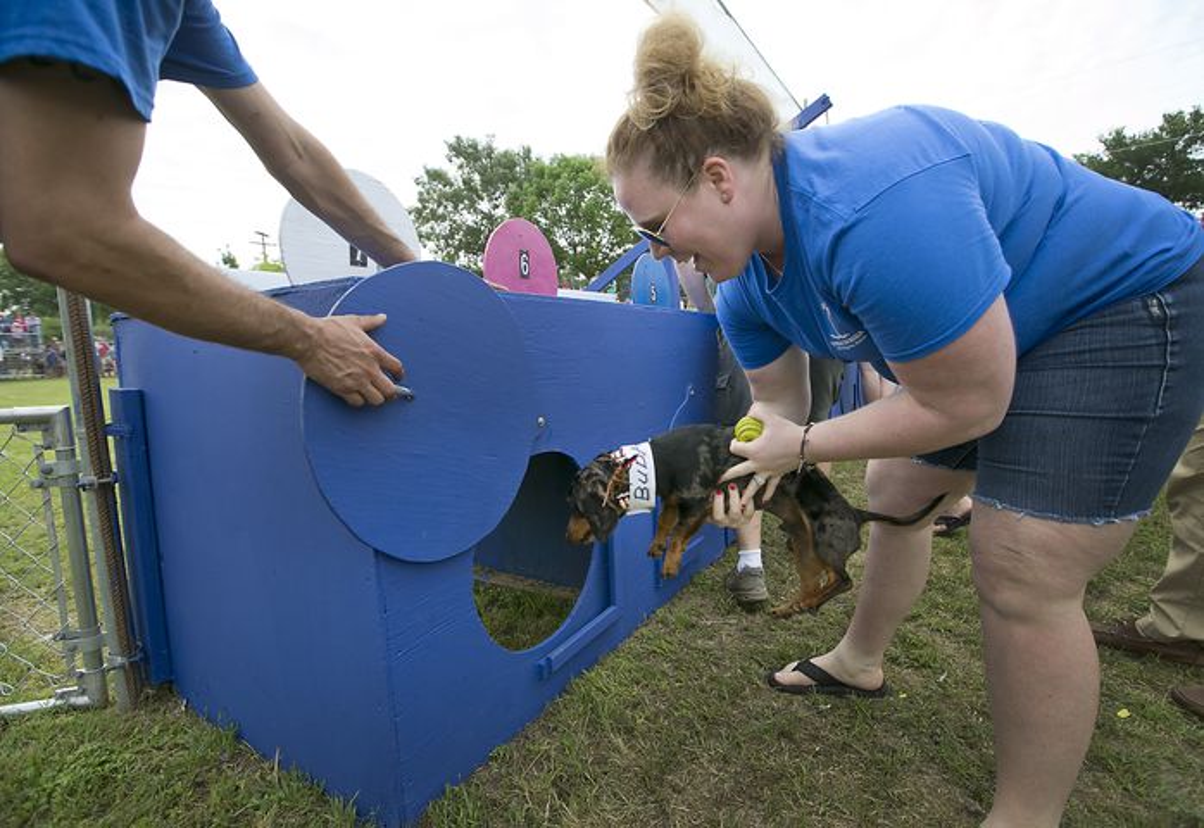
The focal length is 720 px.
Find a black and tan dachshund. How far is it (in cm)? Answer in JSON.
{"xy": [696, 495], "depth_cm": 112.6}
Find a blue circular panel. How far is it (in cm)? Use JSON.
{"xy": [437, 432], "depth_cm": 95.4}
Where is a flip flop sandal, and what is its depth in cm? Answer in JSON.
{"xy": [823, 683], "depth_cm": 135.2}
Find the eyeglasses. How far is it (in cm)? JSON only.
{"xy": [668, 216], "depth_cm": 83.9}
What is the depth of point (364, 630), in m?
0.936
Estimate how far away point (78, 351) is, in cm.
120.5
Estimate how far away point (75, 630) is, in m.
1.280
